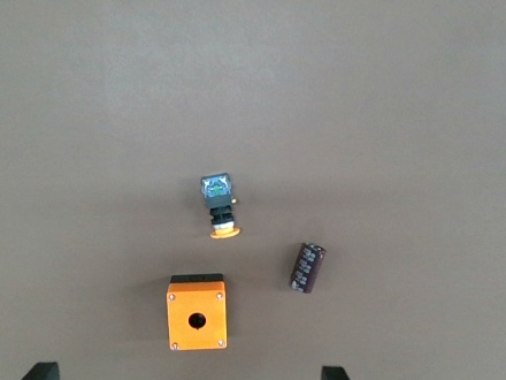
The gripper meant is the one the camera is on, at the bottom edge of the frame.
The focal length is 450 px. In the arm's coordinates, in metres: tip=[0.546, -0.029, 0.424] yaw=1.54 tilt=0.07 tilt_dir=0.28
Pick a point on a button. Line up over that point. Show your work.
Button: at (220, 206)
Spot straight below the gripper: (205, 201)
Gap right in the image ≈ 0.018 m
Gap up in the image ≈ -0.002 m
Image right, in the arm's axes = (cos(yaw), sin(yaw)) = (cos(1.54), sin(1.54)) = (0.031, 1.000)
Image up, in the arm's axes = (-sin(yaw), cos(yaw)) = (-1.000, 0.031)
Move = gap right * image right + gap up * image up = 0.018 * (0.031, 1.000) + (-0.002) * (-1.000, 0.031) = (0.003, 0.018) m
Goal = tip + move = (0.546, -0.029) + (0.003, 0.018) = (0.549, -0.011) m
Length of the move = sqrt(0.003^2 + 0.018^2) = 0.018 m
Already lined up (within 0.02 m)? 0.018 < 0.02, so yes
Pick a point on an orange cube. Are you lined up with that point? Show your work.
Orange cube: at (198, 313)
Spot straight below the gripper: (205, 201)
Gap right in the image ≈ -0.011 m
Gap up in the image ≈ -0.134 m
Image right, in the arm's axes = (cos(yaw), sin(yaw)) = (cos(1.54), sin(1.54)) = (0.031, 1.000)
Image up, in the arm's axes = (-sin(yaw), cos(yaw)) = (-1.000, 0.031)
Move = gap right * image right + gap up * image up = -0.011 * (0.031, 1.000) + (-0.134) * (-1.000, 0.031) = (0.134, -0.015) m
Goal = tip + move = (0.546, -0.029) + (0.134, -0.015) = (0.680, -0.044) m
Length of the move = sqrt(0.134^2 + (-0.015)^2) = 0.135 m
Lined up (within 0.02 m)? 0.135 >= 0.02, so no
